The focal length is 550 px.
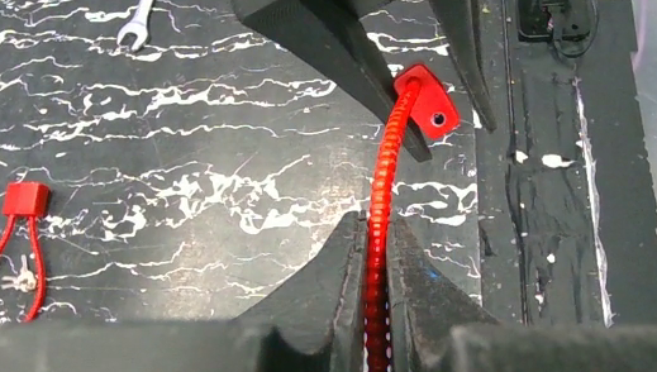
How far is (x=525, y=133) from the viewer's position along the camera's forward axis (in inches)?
19.68

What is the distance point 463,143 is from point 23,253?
42.5 cm

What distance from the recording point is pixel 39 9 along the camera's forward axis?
649mm

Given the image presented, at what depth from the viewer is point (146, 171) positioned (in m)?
0.551

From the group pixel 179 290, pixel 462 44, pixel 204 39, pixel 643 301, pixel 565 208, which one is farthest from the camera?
pixel 204 39

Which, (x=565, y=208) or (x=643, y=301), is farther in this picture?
(x=565, y=208)

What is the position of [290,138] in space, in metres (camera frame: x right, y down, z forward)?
(-0.035, -0.046, 0.536)

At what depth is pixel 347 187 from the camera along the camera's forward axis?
0.509 m

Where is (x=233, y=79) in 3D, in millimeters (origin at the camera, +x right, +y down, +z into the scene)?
(-96, -110, 571)

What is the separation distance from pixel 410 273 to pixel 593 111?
1.515 feet

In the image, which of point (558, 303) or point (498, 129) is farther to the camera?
point (498, 129)

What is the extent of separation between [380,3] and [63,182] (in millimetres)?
427

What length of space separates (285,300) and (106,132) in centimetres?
53.6

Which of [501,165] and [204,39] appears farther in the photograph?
[204,39]

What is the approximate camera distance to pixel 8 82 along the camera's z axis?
0.619 m

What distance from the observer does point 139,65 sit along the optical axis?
0.597m

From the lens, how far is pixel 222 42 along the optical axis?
0.589 m

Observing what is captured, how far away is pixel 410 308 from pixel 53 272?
1.715 feet

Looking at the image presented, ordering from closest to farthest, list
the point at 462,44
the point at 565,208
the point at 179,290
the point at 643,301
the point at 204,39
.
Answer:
1. the point at 462,44
2. the point at 643,301
3. the point at 565,208
4. the point at 179,290
5. the point at 204,39

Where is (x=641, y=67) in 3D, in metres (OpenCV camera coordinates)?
(0.303, -0.114, 0.496)

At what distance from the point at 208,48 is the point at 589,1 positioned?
1.309ft

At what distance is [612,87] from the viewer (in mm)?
493

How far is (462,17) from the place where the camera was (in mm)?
207
